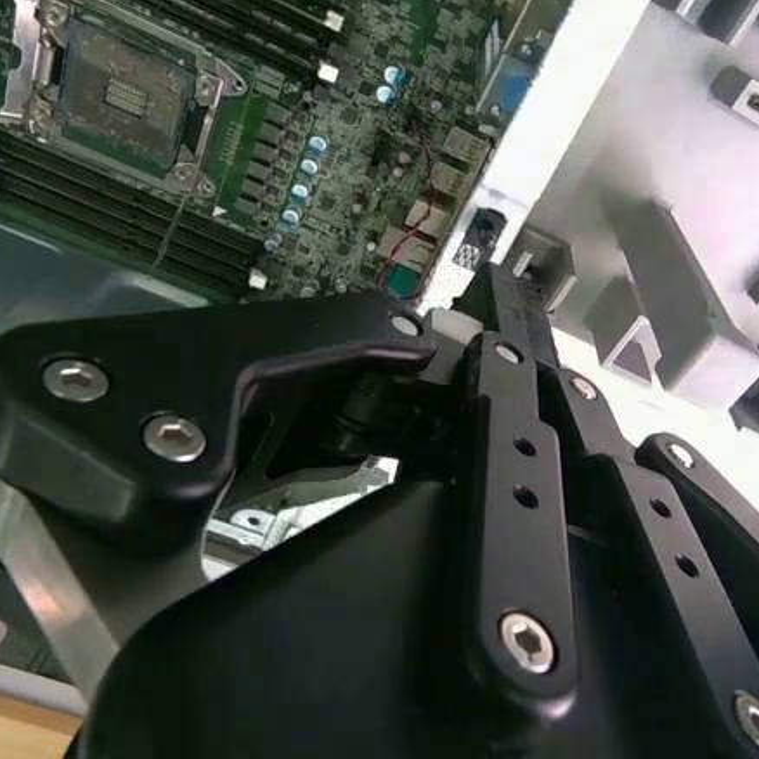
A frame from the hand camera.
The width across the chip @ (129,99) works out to 2 in.
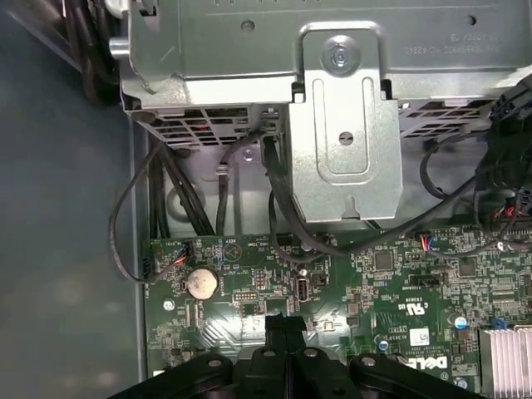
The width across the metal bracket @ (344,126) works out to 2 in.
